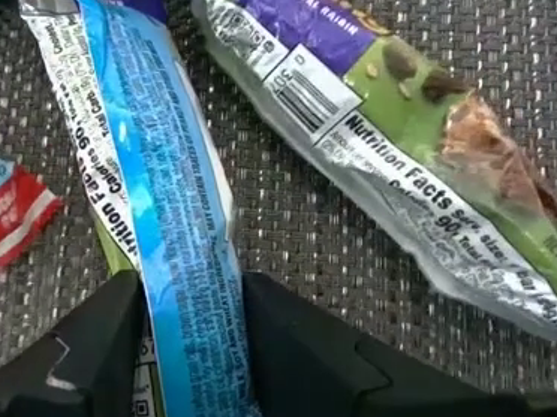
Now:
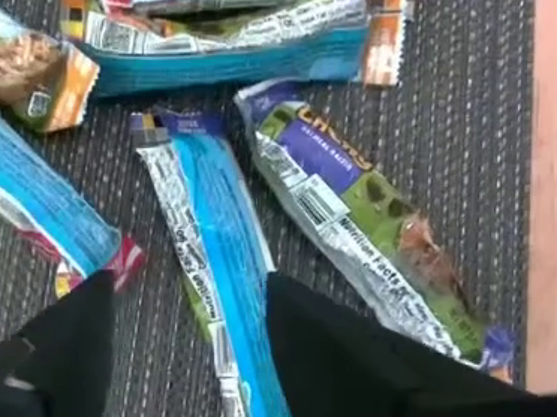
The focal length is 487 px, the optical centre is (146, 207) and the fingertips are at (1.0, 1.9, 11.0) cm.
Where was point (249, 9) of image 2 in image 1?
out of view
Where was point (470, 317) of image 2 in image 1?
out of view
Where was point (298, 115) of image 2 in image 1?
out of view
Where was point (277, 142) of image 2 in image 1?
[236, 2]
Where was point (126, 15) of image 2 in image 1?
out of view
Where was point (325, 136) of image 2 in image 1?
out of view
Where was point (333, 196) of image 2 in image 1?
[331, 80]
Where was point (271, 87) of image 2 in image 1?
out of view
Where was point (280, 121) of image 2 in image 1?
out of view
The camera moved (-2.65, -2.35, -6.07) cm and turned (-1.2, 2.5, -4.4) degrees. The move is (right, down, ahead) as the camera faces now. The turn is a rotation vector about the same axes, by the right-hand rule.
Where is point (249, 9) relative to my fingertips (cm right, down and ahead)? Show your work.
Match in image 1: out of view, so can't triangulate
Depth by eye ≈ 18.7 cm
Right of the camera = (x - centre x) * depth / focal length = (249 - 146) * 18.7 / 487 = 4.0 cm
Down from the camera = (y - centre y) * depth / focal length = (9 - 207) * 18.7 / 487 = -7.6 cm
From the fingertips = (right, down, depth) - fingertips = (4.0, -7.6, 18.7) - (1.0, 1.9, 11.0) = (3.0, -9.5, 7.7) cm
Between the fingers? no
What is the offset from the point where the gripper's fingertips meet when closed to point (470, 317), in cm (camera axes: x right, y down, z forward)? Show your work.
Match in image 1: out of view, so can't triangulate
Depth by eye ≈ 16.0 cm
Right of the camera ≈ 10.8 cm
Down from the camera ≈ 3.7 cm
From the fingertips = (right, down, depth) - fingertips = (10.8, 3.7, 16.0) - (1.0, 1.9, 11.0) = (9.8, 1.8, 5.0) cm
Between the fingers? no
